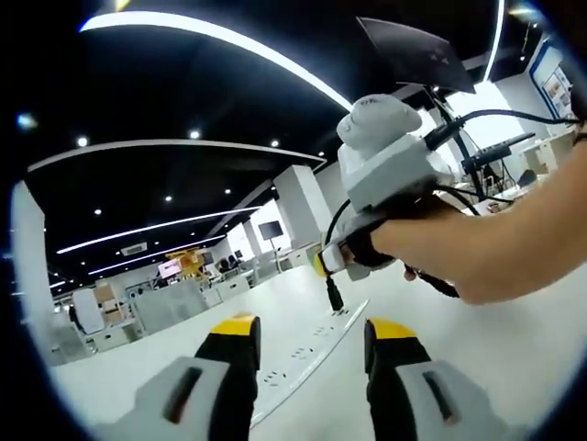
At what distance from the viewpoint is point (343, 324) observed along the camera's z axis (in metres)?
0.210

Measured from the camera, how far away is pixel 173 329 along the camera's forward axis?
1.412 feet

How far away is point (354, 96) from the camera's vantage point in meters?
2.804

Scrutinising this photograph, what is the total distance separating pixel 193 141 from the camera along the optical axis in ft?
6.931

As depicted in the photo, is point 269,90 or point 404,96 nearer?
point 269,90

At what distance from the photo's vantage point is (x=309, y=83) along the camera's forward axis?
6.009 ft

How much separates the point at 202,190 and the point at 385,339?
174.49 inches

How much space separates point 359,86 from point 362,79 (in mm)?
177

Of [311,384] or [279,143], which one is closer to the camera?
[311,384]

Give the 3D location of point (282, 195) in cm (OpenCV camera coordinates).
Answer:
(-58.4, -72.4, 450.0)

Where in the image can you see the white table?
(514, 367)

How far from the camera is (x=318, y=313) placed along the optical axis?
274 millimetres

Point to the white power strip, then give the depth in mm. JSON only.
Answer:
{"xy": [312, 354], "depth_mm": 168}

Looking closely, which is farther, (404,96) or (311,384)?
(404,96)

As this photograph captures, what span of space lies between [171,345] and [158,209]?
4342 millimetres

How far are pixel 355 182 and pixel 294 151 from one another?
13.675ft

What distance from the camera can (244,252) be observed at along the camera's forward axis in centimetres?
525.5

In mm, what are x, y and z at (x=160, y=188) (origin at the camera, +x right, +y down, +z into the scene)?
(-2771, -703, 2837)

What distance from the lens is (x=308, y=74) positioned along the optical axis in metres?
1.684
